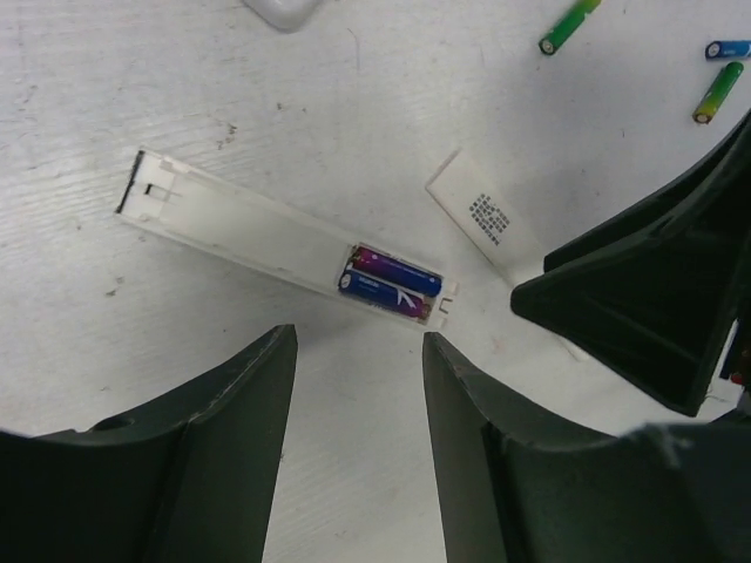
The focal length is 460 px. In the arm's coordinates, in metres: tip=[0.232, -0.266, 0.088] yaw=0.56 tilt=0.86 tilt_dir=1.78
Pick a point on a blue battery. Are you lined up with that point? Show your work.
Blue battery: pixel (356, 284)
Spot straight below the gripper: (305, 308)
Error right in the picture ~ 0.015 m
Error up in the picture ~ 0.013 m
Picture right, in the arm's axes = (cos(yaw), sin(yaw)) = (cos(0.56), sin(0.56)) = (0.847, 0.531)
Picture up, in the arm's axes = (-sin(yaw), cos(yaw)) = (-0.531, 0.847)
Move = error right * picture right + error up * picture up = 0.015 * (0.847, 0.531) + 0.013 * (-0.531, 0.847) = (0.006, 0.019) m
Goal = tip + move = (0.232, -0.266) + (0.006, 0.019) = (0.238, -0.247) m
Length of the move = sqrt(0.006**2 + 0.019**2) = 0.01992 m
Lined up (within 0.02 m)? 0.01992 < 0.02, so yes
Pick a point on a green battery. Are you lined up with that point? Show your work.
Green battery: pixel (731, 73)
Spot straight below the gripper: (305, 308)
Error right in the picture ~ 0.270 m
Error up in the picture ~ 0.140 m
Picture right, in the arm's axes = (cos(yaw), sin(yaw)) = (cos(0.56), sin(0.56)) = (0.847, 0.531)
Picture up, in the arm's axes = (-sin(yaw), cos(yaw)) = (-0.531, 0.847)
Move = error right * picture right + error up * picture up = 0.270 * (0.847, 0.531) + 0.140 * (-0.531, 0.847) = (0.154, 0.262) m
Goal = tip + move = (0.232, -0.266) + (0.154, 0.262) = (0.386, -0.004) m
Length of the move = sqrt(0.154**2 + 0.262**2) = 0.304 m
Lined up (within 0.02 m)? 0.304 >= 0.02, so no
